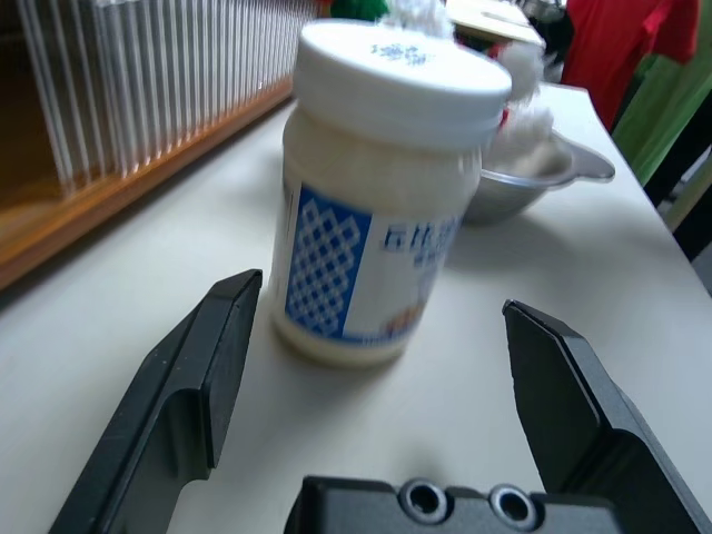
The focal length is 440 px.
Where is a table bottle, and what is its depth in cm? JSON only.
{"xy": [383, 200], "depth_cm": 11.7}
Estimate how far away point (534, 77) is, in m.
0.22
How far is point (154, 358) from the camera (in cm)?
7.3
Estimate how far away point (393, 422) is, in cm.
14.7
